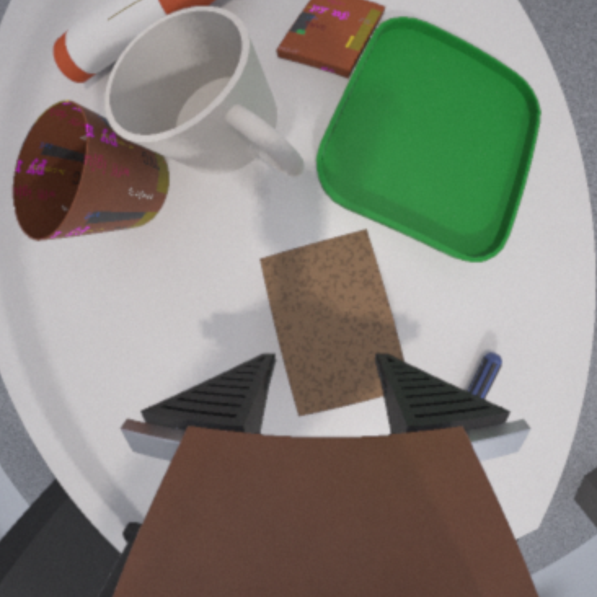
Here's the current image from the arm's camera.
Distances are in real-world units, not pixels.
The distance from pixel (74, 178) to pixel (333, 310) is 19.3 centimeters.
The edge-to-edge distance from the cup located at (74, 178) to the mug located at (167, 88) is 0.6 centimeters.
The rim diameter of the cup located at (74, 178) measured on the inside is 6.8 centimeters.
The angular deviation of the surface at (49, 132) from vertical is 2°.
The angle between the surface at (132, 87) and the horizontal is 90°.
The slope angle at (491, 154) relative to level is 0°.
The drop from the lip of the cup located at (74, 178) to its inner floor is 7.8 centimeters.
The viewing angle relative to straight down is 13°.
